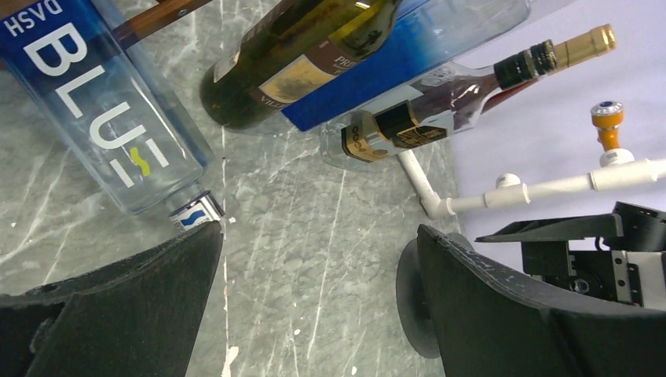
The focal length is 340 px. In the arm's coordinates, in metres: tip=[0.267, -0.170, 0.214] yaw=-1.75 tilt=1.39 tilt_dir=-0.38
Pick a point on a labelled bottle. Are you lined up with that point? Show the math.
Labelled bottle: at (96, 86)
Spot straight below the gripper: (144, 276)
Gap right in the image ~ -0.082 m
Gap up in the image ~ 0.088 m
Image right, in the arm's axes = (cos(yaw), sin(yaw)) = (cos(-1.75), sin(-1.75)) = (-0.178, -0.984)
Image up, in the arm's axes = (-sin(yaw), cos(yaw)) = (0.984, -0.178)
Move = gap right * image right + gap up * image up = -0.082 * (-0.178, -0.984) + 0.088 * (0.984, -0.178) = (0.101, 0.065) m
Target = tip + move = (0.267, -0.170) + (0.101, 0.065) = (0.368, -0.105) m
Distance to move = sqrt(0.101**2 + 0.065**2) = 0.120 m
Lined up (within 0.02 m)? 0.120 >= 0.02, so no
